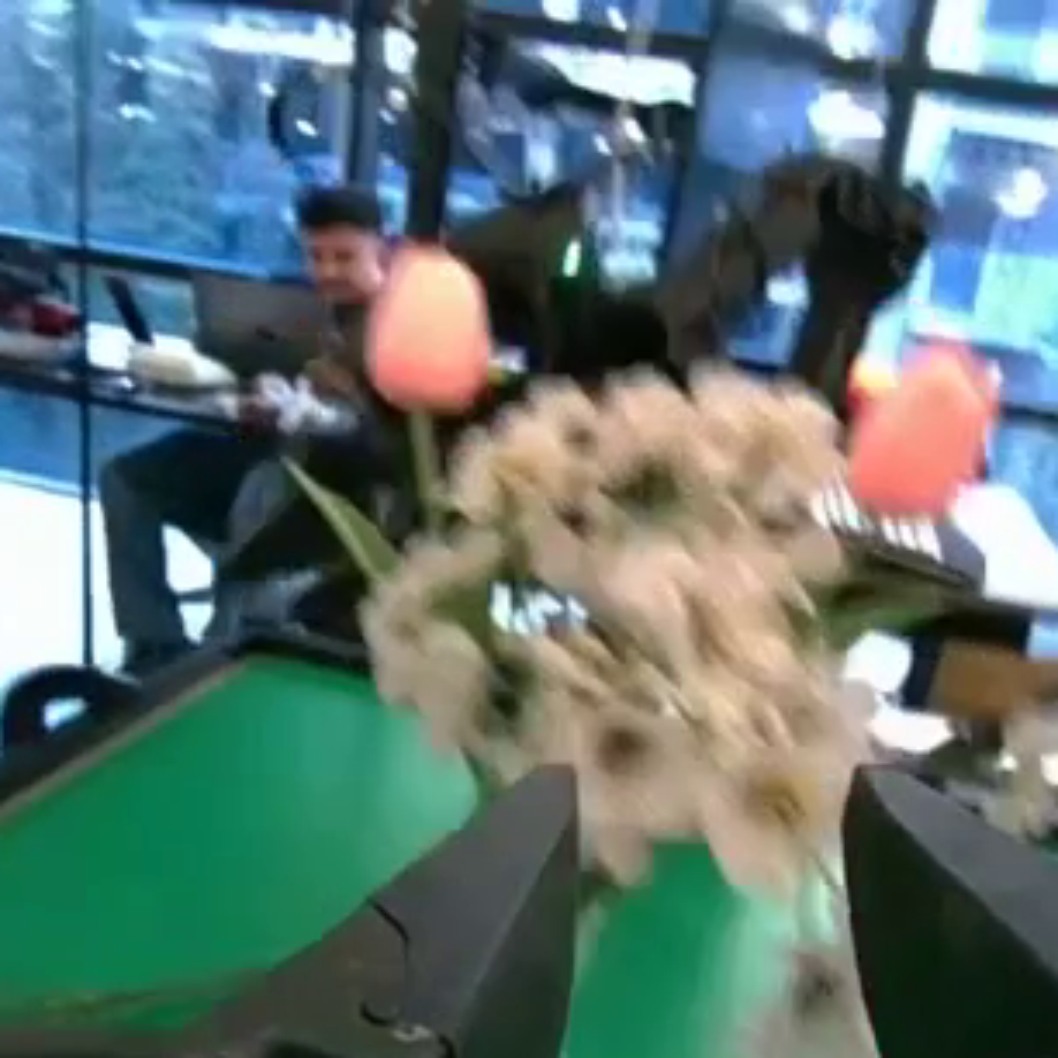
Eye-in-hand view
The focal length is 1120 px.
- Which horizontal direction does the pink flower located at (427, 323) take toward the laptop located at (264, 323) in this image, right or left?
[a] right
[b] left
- b
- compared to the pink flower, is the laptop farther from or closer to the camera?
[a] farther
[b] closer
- a
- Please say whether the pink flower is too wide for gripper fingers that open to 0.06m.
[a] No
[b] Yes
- a
